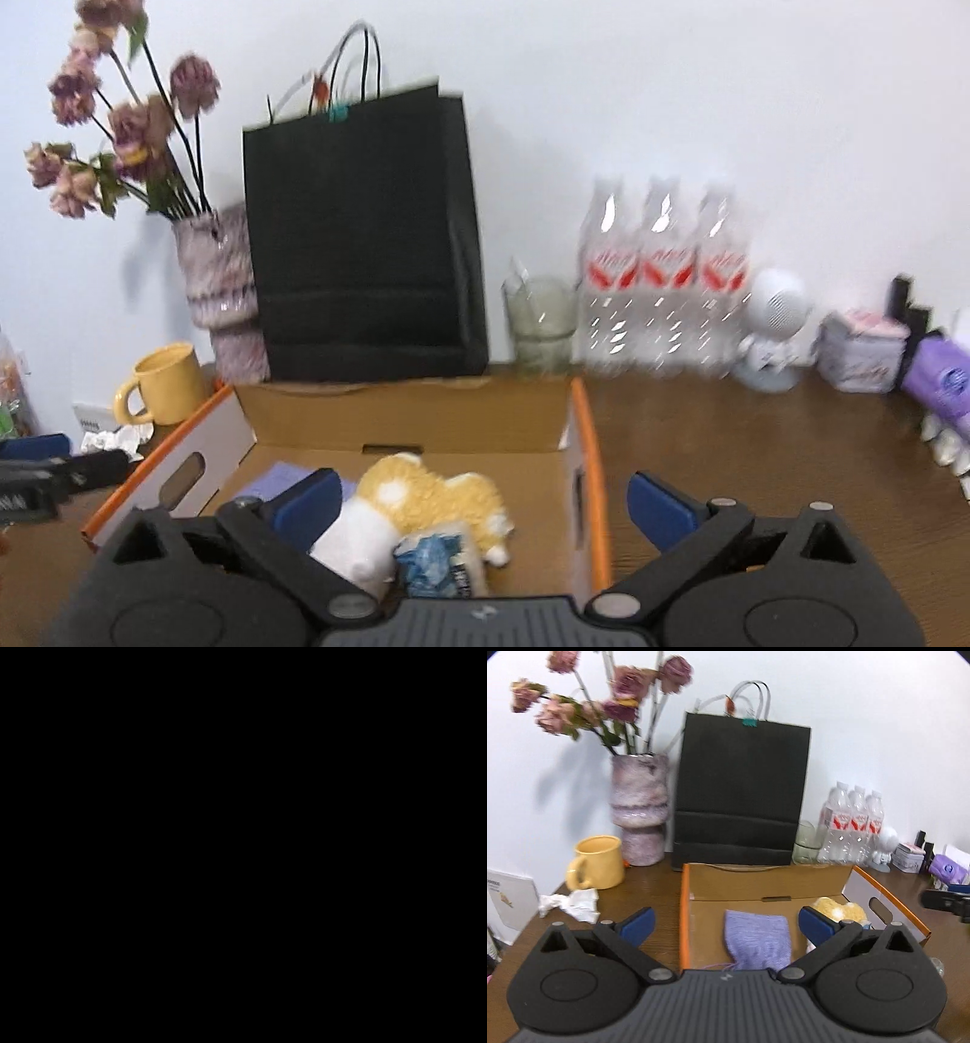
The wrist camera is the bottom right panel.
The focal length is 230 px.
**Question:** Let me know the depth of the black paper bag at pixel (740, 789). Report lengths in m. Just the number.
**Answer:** 0.426

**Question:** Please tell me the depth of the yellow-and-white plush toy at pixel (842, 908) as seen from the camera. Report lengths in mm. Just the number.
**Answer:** 289

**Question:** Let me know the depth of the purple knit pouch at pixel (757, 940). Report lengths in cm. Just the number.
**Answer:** 27.4

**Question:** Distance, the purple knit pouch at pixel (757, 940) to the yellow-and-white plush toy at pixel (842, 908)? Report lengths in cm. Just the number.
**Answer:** 13.2

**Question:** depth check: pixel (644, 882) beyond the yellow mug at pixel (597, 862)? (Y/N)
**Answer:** Y

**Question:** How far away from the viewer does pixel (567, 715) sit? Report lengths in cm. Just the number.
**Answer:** 24.5

